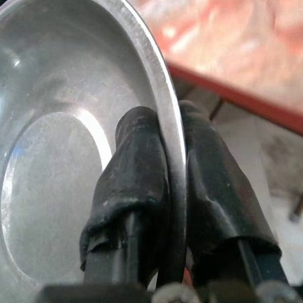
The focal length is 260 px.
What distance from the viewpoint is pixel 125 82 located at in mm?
117

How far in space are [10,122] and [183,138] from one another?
144 mm

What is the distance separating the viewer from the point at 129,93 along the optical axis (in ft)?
0.377

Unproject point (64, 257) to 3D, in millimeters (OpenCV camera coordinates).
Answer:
(-41, 50, 124)

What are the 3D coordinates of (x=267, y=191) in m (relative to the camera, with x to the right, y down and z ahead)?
(0.389, 0.134, 0.853)

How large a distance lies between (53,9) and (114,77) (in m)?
0.046

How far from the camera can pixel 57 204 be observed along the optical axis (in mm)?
131

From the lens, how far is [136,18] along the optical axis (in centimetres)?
8.3

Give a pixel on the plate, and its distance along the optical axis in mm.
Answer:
(39,157), 149 mm

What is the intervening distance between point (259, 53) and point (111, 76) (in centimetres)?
13.2

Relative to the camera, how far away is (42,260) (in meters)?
0.132

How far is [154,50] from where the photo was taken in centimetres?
7.7

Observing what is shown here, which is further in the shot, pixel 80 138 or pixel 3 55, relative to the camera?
pixel 3 55

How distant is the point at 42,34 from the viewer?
0.143m

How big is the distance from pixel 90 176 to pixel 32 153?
0.054m

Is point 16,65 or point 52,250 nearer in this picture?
point 52,250

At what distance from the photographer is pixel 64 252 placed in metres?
0.124

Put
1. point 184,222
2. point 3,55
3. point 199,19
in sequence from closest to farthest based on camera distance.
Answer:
point 184,222, point 3,55, point 199,19
